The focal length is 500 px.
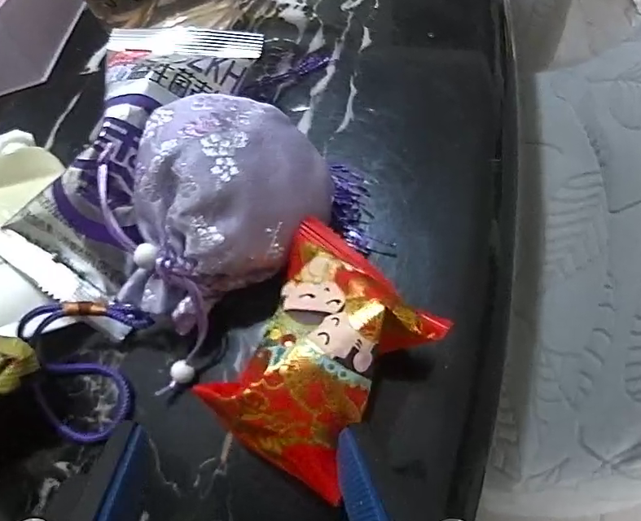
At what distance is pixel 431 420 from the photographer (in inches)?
5.77

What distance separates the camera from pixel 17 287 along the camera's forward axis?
16.1 centimetres

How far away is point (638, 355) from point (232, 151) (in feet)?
1.020

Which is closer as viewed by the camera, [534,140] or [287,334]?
[287,334]

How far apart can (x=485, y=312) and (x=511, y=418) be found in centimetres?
25.8

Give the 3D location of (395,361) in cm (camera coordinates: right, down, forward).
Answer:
(2.4, 3.2, 15.7)

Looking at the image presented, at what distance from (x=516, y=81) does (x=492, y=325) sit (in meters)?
0.125

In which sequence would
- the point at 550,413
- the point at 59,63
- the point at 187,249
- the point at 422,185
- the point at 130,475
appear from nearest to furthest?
the point at 130,475
the point at 187,249
the point at 422,185
the point at 59,63
the point at 550,413

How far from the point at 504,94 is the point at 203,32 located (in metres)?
0.132

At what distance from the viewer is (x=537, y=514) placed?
1.194 feet

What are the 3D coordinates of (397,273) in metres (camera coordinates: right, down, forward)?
(0.026, 0.004, 0.169)

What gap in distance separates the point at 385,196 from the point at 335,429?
9.1 cm

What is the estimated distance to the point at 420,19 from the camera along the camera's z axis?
22.9cm

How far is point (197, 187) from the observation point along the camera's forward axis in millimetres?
141

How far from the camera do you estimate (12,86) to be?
249 millimetres

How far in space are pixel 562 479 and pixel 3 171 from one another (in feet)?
1.329

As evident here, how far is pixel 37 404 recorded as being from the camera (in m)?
0.160

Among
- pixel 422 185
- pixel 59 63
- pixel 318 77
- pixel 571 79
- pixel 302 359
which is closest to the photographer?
pixel 302 359

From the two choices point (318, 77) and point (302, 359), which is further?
point (318, 77)

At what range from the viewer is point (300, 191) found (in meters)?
0.152

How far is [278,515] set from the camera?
0.136 m

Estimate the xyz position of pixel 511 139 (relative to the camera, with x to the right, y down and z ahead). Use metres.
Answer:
(0.081, -0.051, 0.197)
